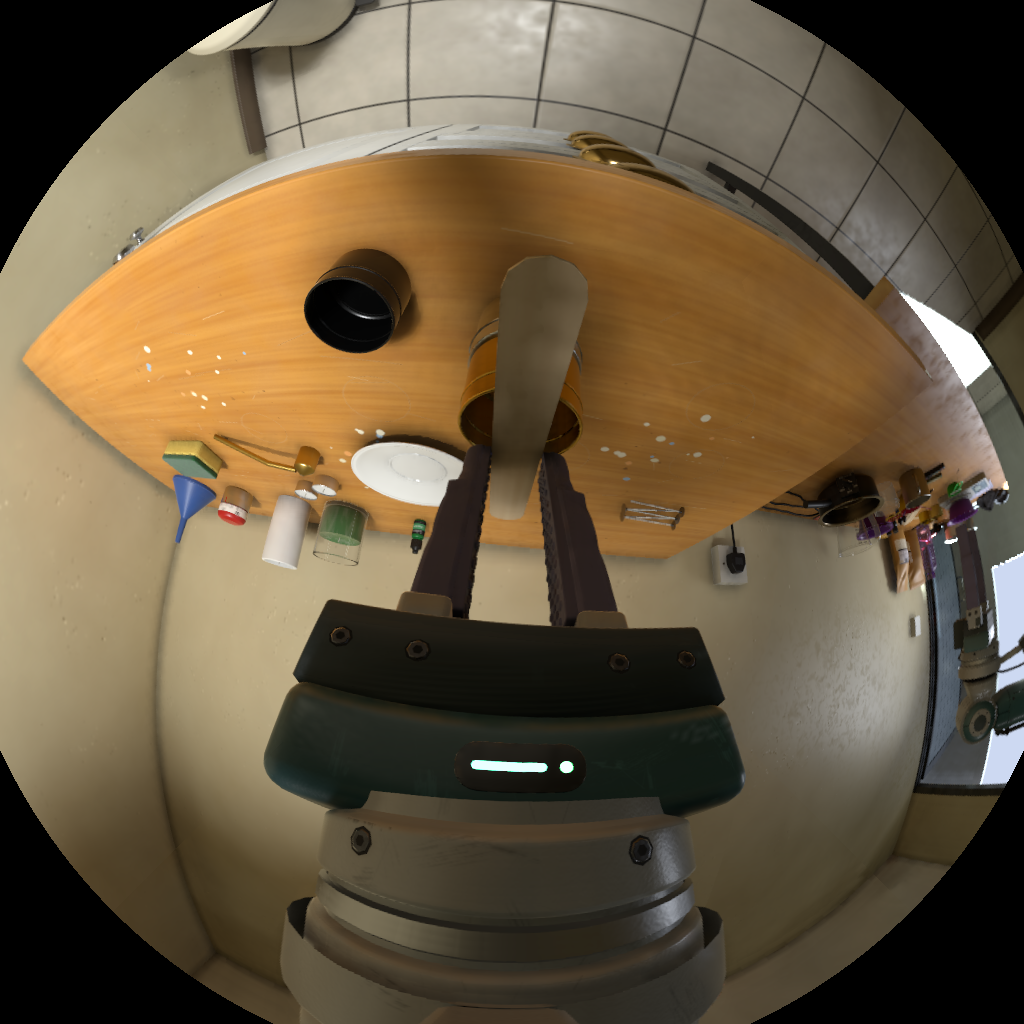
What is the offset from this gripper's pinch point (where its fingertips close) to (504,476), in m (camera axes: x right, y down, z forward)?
(-0.006, 0.004, 0.021)

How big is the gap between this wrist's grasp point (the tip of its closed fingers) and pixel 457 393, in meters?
0.128

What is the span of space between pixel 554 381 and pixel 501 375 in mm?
19

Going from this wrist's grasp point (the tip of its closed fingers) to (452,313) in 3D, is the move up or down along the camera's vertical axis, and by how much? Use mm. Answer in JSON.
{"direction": "up", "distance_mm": 101}

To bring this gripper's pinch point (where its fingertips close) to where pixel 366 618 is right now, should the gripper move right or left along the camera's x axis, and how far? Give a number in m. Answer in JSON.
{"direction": "left", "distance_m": 0.030}

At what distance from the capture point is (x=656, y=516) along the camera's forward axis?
465mm

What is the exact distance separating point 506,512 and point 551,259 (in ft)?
0.596

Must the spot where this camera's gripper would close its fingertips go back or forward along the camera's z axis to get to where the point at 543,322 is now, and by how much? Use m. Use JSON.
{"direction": "back", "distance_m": 0.077}

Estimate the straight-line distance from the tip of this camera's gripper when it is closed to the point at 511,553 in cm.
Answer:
50.1

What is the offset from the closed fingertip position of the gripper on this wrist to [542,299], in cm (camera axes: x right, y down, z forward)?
(0.7, -3.6, -8.5)

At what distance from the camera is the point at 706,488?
370mm

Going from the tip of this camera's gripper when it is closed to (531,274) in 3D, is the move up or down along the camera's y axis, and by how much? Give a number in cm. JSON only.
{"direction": "up", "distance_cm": 3.9}

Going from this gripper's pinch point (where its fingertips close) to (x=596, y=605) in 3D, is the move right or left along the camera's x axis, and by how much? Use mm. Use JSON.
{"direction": "right", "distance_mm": 20}

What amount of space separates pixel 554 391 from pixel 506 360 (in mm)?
23

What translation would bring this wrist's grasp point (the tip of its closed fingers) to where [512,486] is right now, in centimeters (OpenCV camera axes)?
(-0.1, 0.9, 3.2)

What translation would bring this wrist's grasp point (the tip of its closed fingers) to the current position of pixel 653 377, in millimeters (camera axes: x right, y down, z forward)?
(102, -75, 56)

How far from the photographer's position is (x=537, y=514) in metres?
0.493

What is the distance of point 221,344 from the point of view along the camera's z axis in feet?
0.617

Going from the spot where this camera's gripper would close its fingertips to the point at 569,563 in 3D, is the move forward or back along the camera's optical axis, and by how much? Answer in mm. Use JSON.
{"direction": "back", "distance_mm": 70}

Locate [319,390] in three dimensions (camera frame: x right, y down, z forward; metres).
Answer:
(-0.171, -0.108, 0.257)
